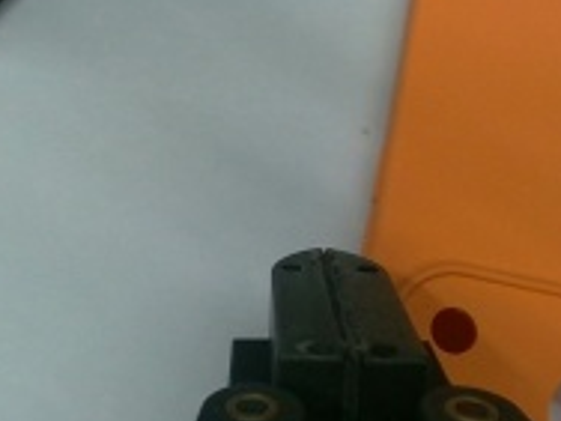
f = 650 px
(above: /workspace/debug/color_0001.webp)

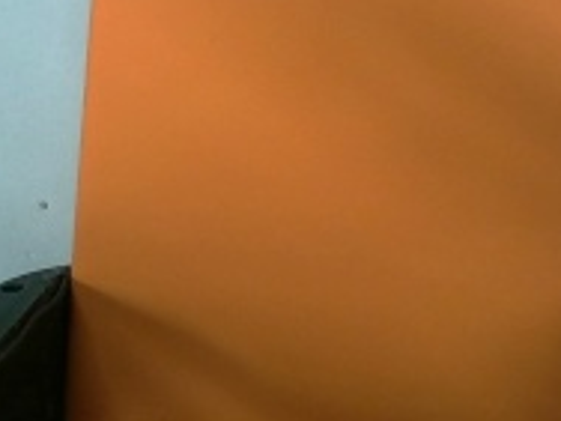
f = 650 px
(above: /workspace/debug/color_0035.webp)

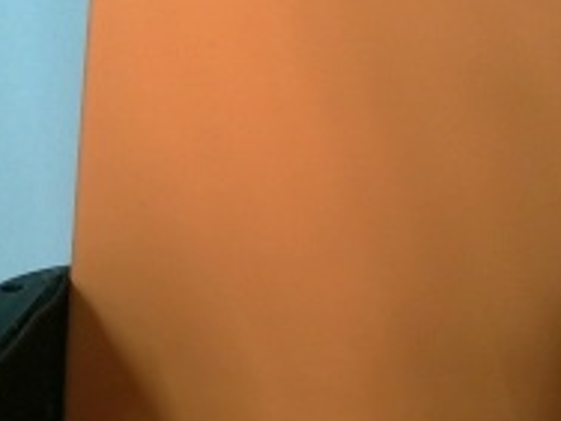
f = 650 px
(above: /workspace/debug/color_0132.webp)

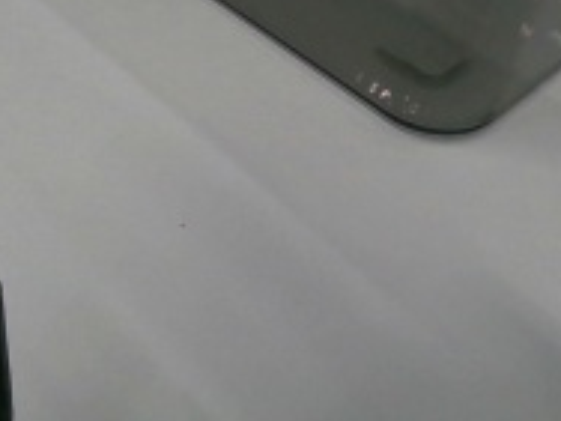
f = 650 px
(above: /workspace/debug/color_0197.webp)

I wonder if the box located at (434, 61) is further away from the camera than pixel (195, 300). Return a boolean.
true

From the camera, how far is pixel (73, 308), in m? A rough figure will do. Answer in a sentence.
From the viewpoint of this photo, pixel (73, 308) is 0.14 meters away.

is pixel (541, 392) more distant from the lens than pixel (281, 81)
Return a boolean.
false

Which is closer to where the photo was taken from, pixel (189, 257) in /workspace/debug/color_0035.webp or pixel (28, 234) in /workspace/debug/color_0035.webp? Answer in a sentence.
Of the two, pixel (189, 257) in /workspace/debug/color_0035.webp and pixel (28, 234) in /workspace/debug/color_0035.webp, the one nearest the camera is pixel (189, 257) in /workspace/debug/color_0035.webp.

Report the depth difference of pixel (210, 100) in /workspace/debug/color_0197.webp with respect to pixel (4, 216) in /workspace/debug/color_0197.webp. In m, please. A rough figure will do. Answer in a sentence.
The front-to-back separation from pixel (4, 216) in /workspace/debug/color_0197.webp back to pixel (210, 100) in /workspace/debug/color_0197.webp is 0.03 meters.

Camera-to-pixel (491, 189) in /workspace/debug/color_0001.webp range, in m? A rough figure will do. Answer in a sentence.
Pixel (491, 189) in /workspace/debug/color_0001.webp sits 0.13 meters from the camera.

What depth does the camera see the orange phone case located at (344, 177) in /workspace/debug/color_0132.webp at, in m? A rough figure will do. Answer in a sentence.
Relative to the camera, the orange phone case located at (344, 177) in /workspace/debug/color_0132.webp sits at a depth of 0.08 meters.

